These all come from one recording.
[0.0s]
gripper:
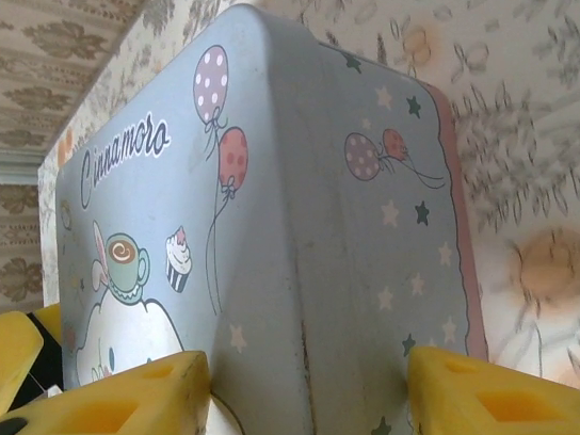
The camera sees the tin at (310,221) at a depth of 7.9 cm.
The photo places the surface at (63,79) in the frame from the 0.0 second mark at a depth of 48.0 cm.
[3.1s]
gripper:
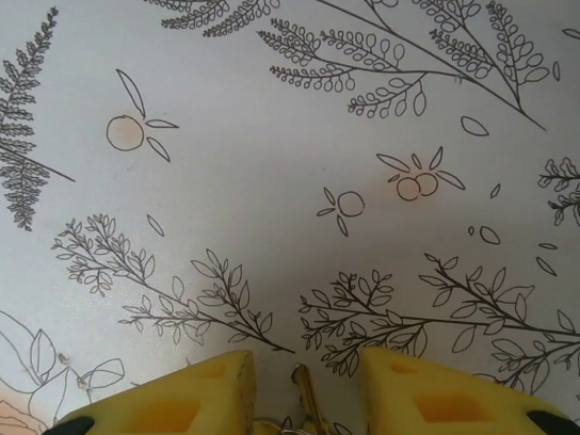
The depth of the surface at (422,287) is 9.1 cm.
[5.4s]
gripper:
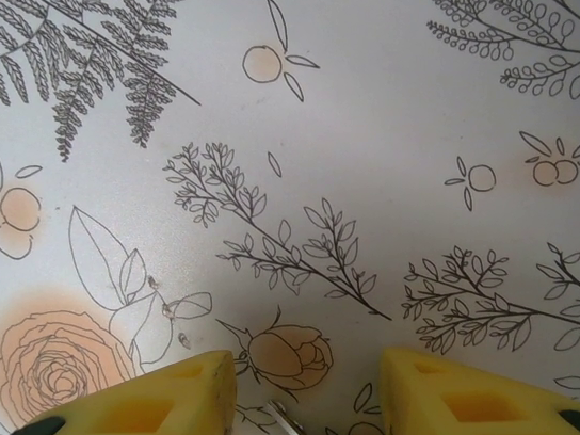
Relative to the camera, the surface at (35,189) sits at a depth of 9.9 cm.
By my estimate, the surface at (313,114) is 8.8 cm from the camera.
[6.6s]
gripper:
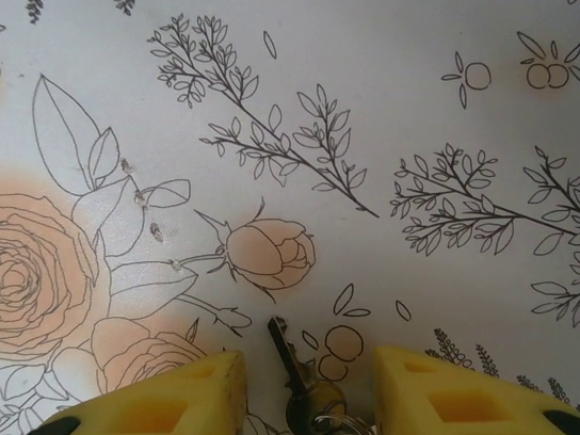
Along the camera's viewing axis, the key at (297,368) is 9.2 cm out.
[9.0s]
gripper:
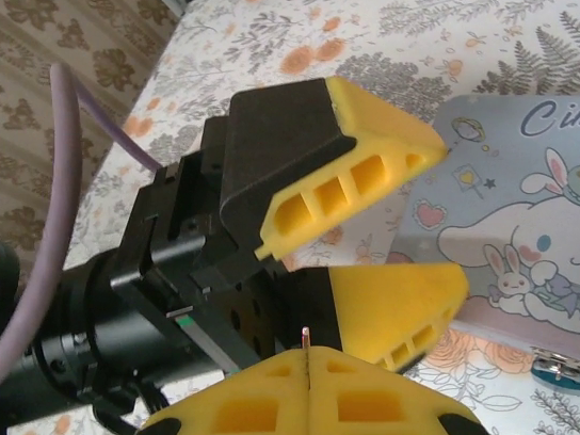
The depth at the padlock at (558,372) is 19.3 cm.
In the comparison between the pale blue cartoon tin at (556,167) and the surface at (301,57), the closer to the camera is the pale blue cartoon tin at (556,167).
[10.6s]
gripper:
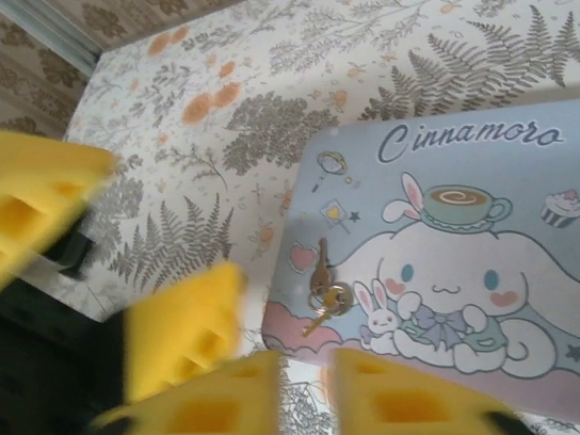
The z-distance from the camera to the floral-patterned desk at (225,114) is 42.6 cm.
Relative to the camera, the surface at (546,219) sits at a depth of 16.1 cm.
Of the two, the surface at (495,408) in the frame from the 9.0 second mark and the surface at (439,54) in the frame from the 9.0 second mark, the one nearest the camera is the surface at (495,408) in the frame from the 9.0 second mark.
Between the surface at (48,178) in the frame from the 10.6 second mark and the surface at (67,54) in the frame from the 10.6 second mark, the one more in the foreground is the surface at (48,178) in the frame from the 10.6 second mark.
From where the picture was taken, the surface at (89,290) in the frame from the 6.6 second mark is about 9.3 cm away.
